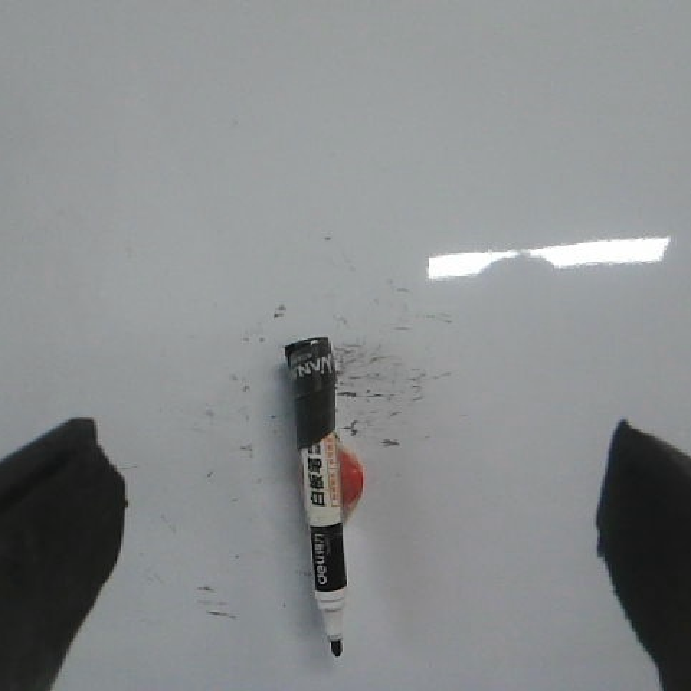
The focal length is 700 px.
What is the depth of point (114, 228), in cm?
33.9
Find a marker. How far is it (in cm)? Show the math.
Position in the image: (311, 360)
Edges: (307, 340), (342, 618)
Size in the image = sqrt((342 - 307)^2 + (618 - 340)^2) = 280 px
Actual size ≈ 12.5 cm
Depth = focal length * actual size / size in the image = 700 * 12.5 / 280 = 31.2 cm
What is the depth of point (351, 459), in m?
0.33
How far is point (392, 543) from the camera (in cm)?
34.5
